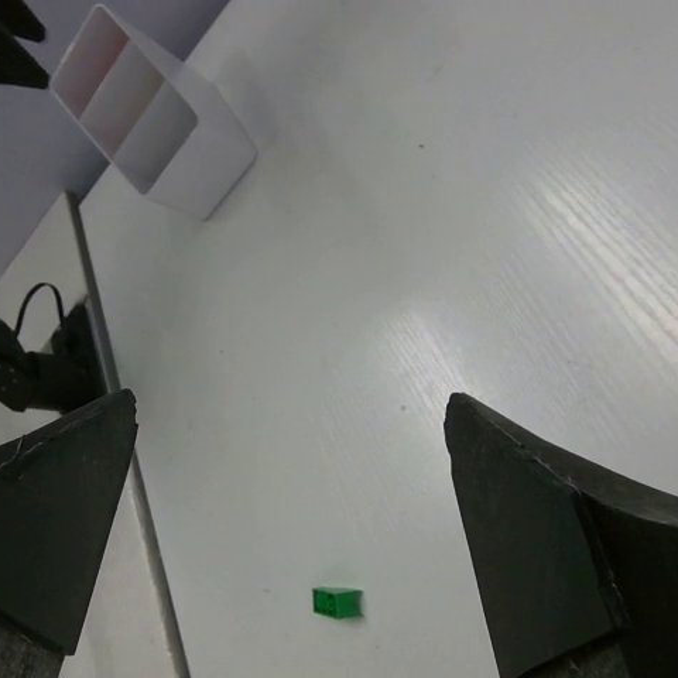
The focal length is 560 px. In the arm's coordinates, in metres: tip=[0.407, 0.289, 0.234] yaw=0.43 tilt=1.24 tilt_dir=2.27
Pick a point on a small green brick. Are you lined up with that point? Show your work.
Small green brick: at (339, 603)
Going straight down, the gripper lands at: (539, 450)
Offset right in the image: about -0.132 m
Offset up in the image: about -0.093 m
Image right, in the arm's axes = (cos(yaw), sin(yaw)) = (cos(0.43), sin(0.43)) = (0.909, 0.417)
Image up, in the arm's axes = (-sin(yaw), cos(yaw)) = (-0.417, 0.909)
Move = offset right * image right + offset up * image up = -0.132 * (0.909, 0.417) + (-0.093) * (-0.417, 0.909) = (-0.081, -0.140) m
Goal = tip + move = (0.407, 0.289) + (-0.081, -0.140) = (0.326, 0.149) m
Distance to move = sqrt((-0.081)^2 + (-0.140)^2) = 0.162 m
Lined up (within 0.02 m)? 0.162 >= 0.02, so no
